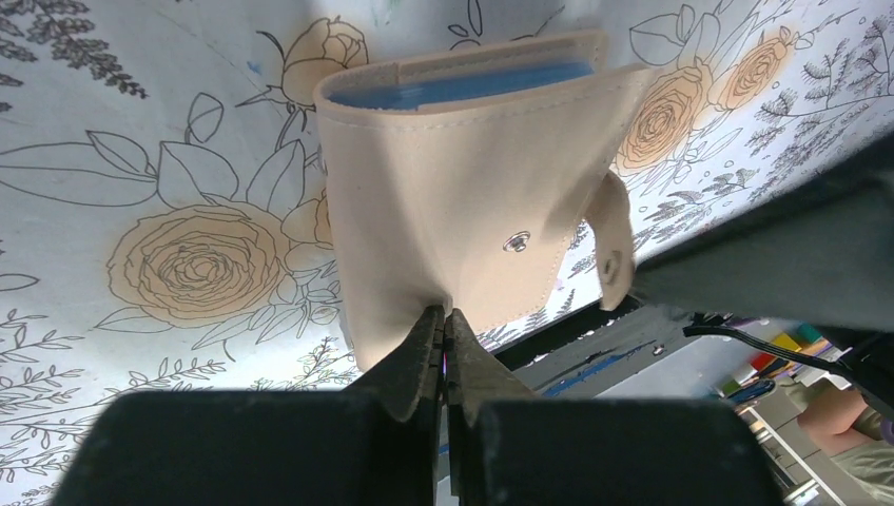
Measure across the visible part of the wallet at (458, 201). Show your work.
Actual size ≈ 8.1 cm
Edge pixels: (330, 223), (617, 176)
Size in the image = √((617 - 330)² + (223 - 176)²) = 291 px
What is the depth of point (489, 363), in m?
0.095
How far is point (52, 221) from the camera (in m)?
0.086
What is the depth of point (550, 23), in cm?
10.7
